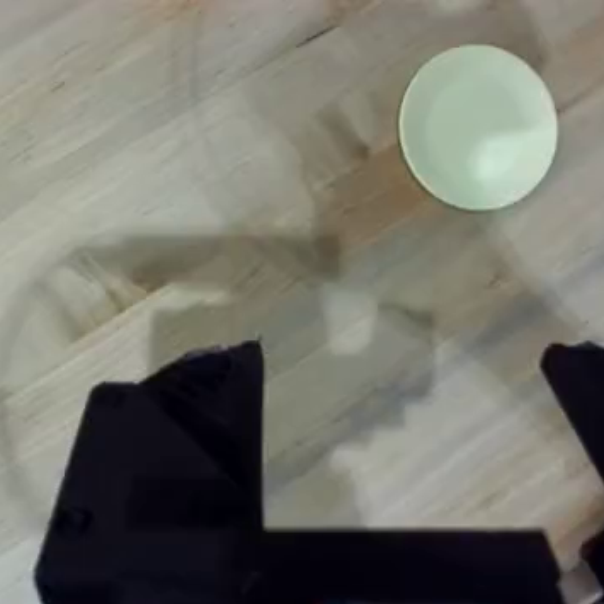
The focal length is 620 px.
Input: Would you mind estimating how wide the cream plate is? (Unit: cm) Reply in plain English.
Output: Measured across, the cream plate comes to 11.5 centimeters.
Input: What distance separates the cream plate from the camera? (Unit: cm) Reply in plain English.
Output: Along the camera's viewing axis, the cream plate is 43.3 centimeters out.
